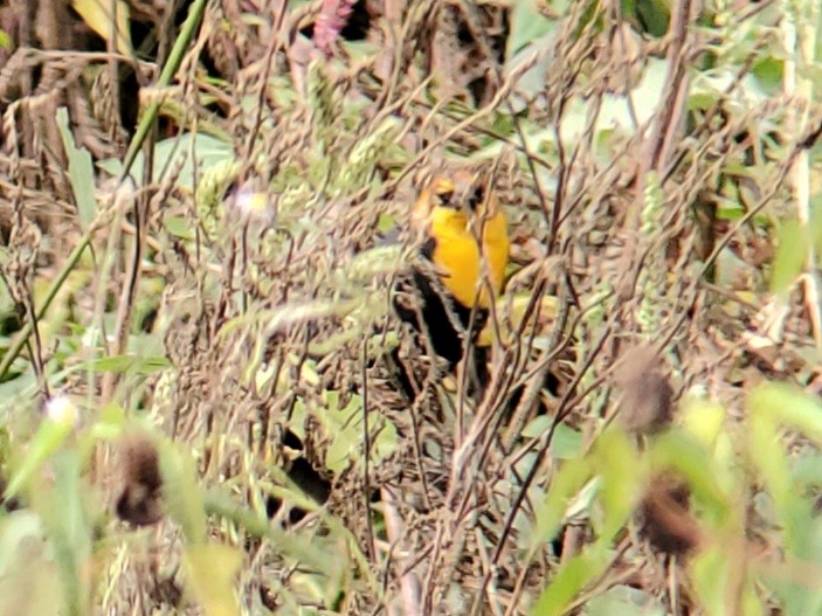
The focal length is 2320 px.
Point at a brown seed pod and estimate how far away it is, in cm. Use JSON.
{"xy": [140, 480], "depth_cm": 108.0}
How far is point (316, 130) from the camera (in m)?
1.28
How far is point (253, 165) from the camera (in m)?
1.33
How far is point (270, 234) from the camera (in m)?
1.33
